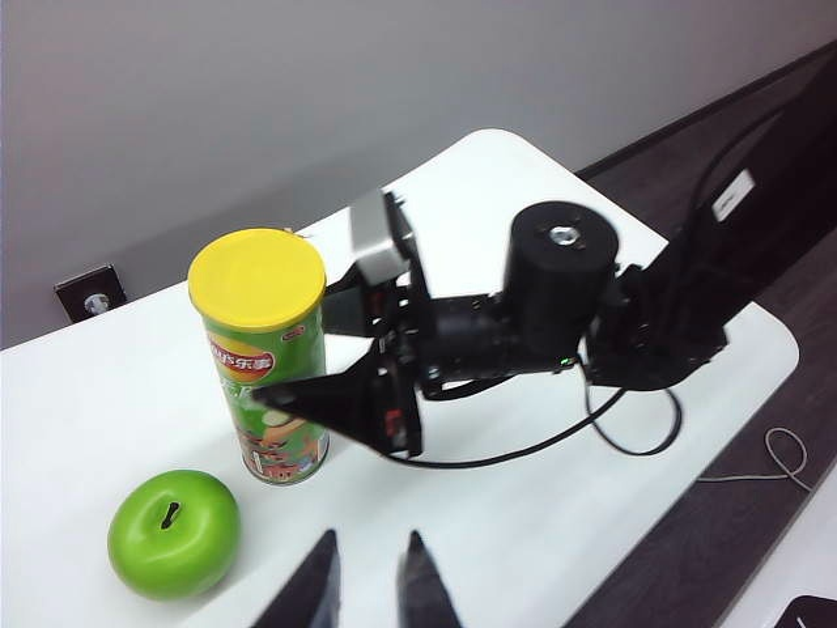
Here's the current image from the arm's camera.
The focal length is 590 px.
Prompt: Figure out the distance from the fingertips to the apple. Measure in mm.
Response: 333

